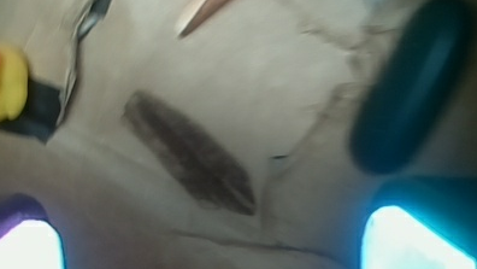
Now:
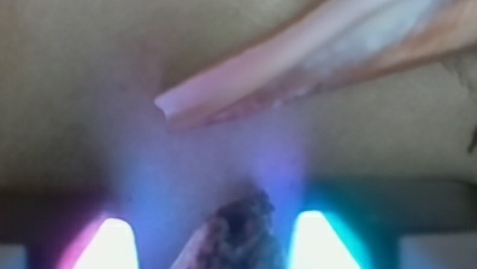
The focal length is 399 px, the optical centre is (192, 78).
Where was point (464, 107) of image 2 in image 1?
[287, 15]
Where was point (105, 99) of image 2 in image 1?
[164, 38]
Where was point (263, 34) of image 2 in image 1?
[212, 5]
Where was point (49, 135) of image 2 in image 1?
[147, 55]
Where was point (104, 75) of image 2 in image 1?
[162, 30]
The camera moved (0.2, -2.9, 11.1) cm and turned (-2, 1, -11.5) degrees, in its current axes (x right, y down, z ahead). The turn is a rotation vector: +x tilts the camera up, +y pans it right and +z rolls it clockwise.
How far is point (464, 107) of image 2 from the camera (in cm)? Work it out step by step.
Match in image 1: (287, 15)
Lens distortion: too large to triangulate
Depth by eye ≈ 5.7 cm
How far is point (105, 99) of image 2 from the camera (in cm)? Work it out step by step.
Match in image 1: (164, 38)
Lens distortion: small
With the camera's turn undone = (164, 38) rotated by (2, -1, 11.5) degrees = (167, 18)
Shift in y = 18 - 99 = -81 px
Pixels from centre = 18 - 78 = -60 px
Depth = (focal length * move down - pixels from centre * move ahead) / shift = (399 * (-2.9) - (-60) * 11.1) / (-81) = (-1157.1 - (-666)) / (-81) = -491.1 / (-81) = 6.1 cm
